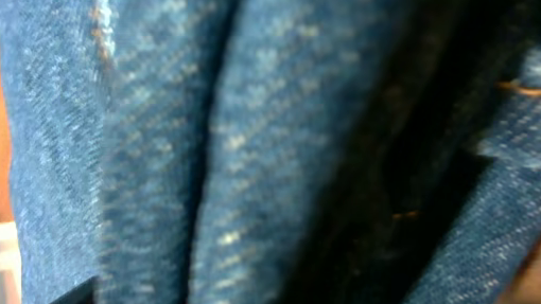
How far from the camera would you say the spot at pixel (440, 297) is? No need to be exact.
7 cm
How far is the spot at pixel (524, 176) from me, looking through this camera? No need to be exact.
7 cm
Depth of the spot at pixel (474, 273) from the viewer? No need to be exact.
7 cm
The spot at pixel (474, 273) is how far from the spot at pixel (524, 176)? No need to be exact.
2 cm
Please determine how far apart the spot at pixel (75, 301) and the spot at pixel (522, 196) are. No need to be exact.
9 cm
What is the distance between the spot at pixel (440, 297) and the spot at pixel (524, 144), measured point to point? No need to be exact.
3 cm
What's the z-distance of the spot at pixel (522, 196) from the camera? No need to be exact.
7 cm
